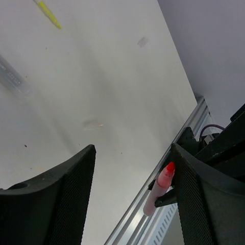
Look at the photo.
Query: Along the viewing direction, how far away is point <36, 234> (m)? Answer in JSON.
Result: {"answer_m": 0.067}
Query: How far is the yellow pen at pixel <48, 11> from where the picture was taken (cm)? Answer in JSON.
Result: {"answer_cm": 32.6}
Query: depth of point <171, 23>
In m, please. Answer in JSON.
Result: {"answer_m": 0.684}
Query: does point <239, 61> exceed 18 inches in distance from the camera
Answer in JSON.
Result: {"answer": true}
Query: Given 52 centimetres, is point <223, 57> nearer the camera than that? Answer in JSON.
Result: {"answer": false}
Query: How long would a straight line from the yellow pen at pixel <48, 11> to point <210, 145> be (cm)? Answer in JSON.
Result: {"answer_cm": 32.1}
